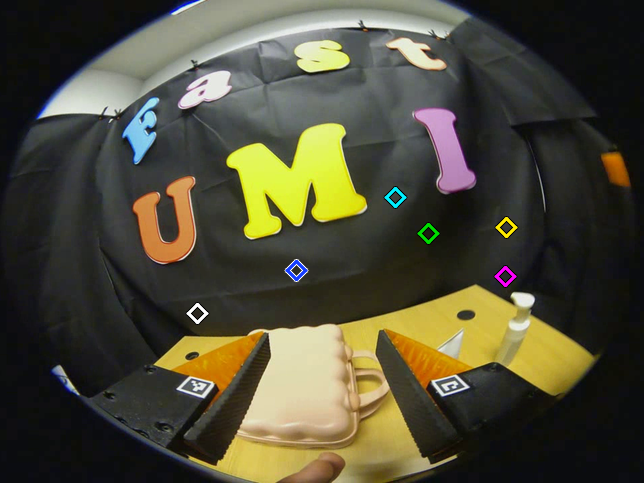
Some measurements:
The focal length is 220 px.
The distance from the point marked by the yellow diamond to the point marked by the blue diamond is 73.4 cm.
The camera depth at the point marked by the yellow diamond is 53.7 cm.
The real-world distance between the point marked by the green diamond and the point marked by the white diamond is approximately 79.6 cm.
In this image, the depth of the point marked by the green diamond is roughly 55.0 cm.
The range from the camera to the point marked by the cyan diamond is 53.5 cm.
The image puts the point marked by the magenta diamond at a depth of 56.4 cm.
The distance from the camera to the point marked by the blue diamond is 57.3 cm.
